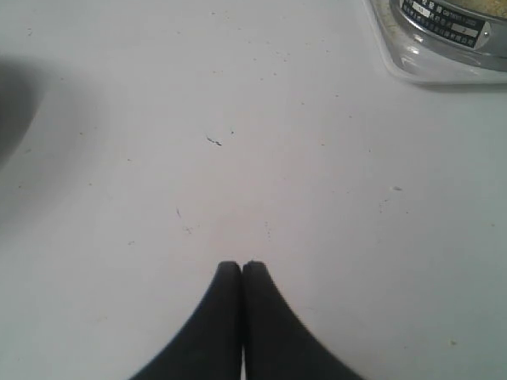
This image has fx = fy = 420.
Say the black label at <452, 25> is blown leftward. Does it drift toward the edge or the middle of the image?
the middle
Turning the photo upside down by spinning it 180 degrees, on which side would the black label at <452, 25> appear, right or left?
left
